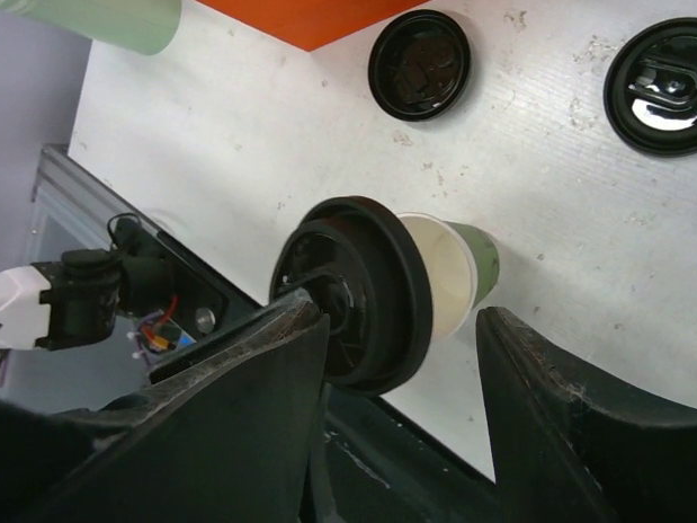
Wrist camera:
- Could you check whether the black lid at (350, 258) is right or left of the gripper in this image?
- left
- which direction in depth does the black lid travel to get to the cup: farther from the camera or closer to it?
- farther
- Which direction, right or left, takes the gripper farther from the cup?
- left
